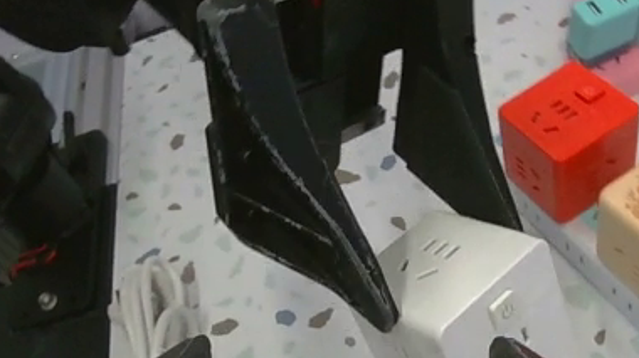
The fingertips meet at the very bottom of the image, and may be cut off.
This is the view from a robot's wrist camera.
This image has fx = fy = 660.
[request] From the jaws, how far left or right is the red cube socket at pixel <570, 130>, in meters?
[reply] 0.121 right
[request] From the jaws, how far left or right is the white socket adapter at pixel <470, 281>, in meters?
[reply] 0.042 right
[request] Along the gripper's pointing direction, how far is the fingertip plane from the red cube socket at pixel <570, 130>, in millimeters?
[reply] 215
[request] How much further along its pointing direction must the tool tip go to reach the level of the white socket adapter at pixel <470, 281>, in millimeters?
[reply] 66
